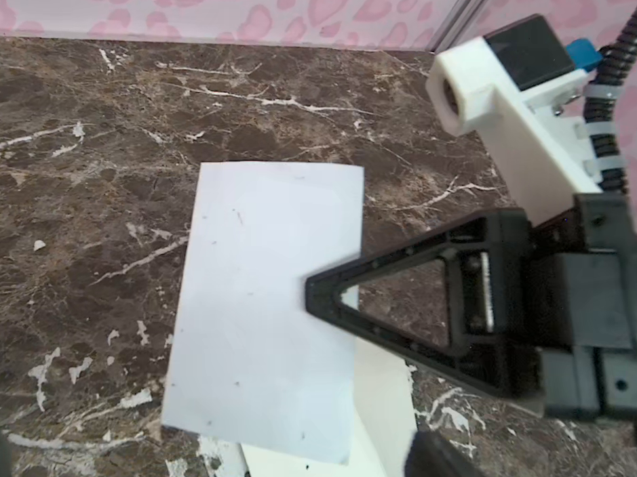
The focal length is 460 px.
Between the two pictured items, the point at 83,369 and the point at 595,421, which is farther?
the point at 83,369

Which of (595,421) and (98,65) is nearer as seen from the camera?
(595,421)

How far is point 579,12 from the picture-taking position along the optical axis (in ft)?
2.578

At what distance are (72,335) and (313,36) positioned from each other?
616 millimetres

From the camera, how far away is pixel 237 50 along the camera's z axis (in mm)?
644

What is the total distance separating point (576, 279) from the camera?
0.165 meters

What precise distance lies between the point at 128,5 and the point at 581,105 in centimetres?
53.5

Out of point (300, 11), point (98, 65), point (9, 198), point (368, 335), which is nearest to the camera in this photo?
point (368, 335)

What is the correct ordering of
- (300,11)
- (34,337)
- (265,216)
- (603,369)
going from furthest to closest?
1. (300,11)
2. (34,337)
3. (265,216)
4. (603,369)

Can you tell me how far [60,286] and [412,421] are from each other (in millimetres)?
321

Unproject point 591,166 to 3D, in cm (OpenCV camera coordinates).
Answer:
(10.8, -3.0, 22.0)

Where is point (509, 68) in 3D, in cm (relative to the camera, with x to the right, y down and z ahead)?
(7.7, -6.8, 21.1)

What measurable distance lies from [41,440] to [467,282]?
0.282m

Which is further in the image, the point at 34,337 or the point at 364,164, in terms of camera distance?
the point at 364,164

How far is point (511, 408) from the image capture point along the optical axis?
0.502m

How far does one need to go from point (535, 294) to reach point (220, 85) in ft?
1.620

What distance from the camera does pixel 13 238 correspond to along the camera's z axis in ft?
1.129

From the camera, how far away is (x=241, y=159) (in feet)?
1.712

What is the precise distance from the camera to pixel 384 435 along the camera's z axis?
420mm

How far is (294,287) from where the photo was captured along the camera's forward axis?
0.708ft

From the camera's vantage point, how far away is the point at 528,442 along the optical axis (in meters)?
0.490

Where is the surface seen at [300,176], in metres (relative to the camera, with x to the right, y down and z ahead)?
(-0.011, -0.029, 0.227)

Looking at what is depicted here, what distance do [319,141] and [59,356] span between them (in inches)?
15.77
